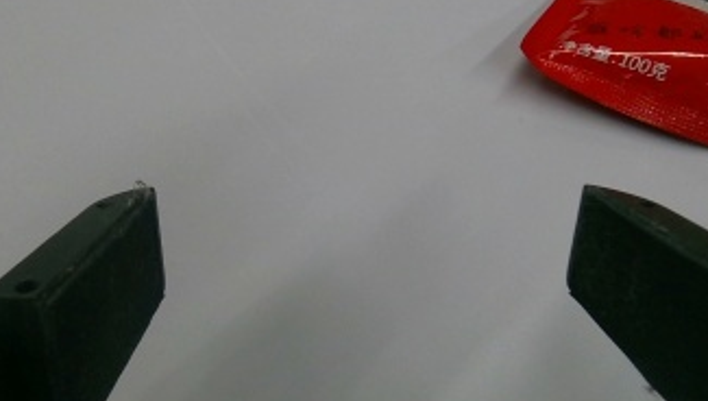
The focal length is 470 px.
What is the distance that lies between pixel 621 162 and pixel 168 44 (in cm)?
18.4

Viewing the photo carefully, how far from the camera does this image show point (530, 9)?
21.9 cm

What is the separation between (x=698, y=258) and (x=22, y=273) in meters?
0.095

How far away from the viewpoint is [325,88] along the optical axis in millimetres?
187

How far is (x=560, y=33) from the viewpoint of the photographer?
19.1 cm

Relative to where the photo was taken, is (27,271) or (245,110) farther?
(245,110)

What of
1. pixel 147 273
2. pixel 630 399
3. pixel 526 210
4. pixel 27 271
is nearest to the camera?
pixel 27 271

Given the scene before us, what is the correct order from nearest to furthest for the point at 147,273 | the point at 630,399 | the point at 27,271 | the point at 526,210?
the point at 27,271, the point at 147,273, the point at 630,399, the point at 526,210

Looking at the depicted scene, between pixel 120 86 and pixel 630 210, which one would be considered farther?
pixel 120 86

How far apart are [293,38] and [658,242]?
0.535 feet

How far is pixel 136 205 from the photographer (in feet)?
0.268

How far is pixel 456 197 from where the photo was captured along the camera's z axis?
0.165 m

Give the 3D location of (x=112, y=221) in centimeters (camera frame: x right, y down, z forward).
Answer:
(-4.0, 0.3, 7.6)

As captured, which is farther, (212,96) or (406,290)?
(212,96)

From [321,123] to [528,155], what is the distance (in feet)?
0.250

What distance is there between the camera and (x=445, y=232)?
0.516ft

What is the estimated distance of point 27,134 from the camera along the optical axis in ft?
0.546

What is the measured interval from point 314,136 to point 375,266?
55 millimetres

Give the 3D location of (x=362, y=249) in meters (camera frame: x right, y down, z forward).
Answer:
(0.002, 0.015, 0.152)

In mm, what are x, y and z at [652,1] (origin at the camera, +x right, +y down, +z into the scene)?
(122, -82, 200)

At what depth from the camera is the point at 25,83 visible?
7.05 inches

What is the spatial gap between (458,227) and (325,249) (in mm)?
44

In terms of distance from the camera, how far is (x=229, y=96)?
18.2 cm
